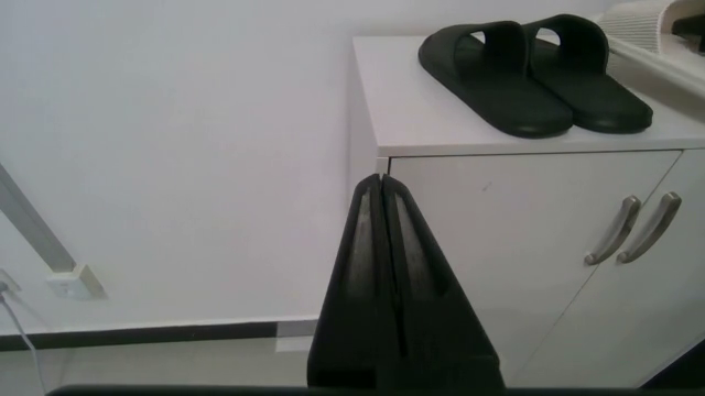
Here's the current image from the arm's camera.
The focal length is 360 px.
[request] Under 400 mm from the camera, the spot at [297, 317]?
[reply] no
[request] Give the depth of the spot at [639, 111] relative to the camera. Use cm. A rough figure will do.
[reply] 26
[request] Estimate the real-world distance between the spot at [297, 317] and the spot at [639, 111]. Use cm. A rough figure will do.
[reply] 73
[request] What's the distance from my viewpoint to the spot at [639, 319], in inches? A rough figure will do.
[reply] 17
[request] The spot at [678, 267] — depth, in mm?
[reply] 373
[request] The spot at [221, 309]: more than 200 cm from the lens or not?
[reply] no
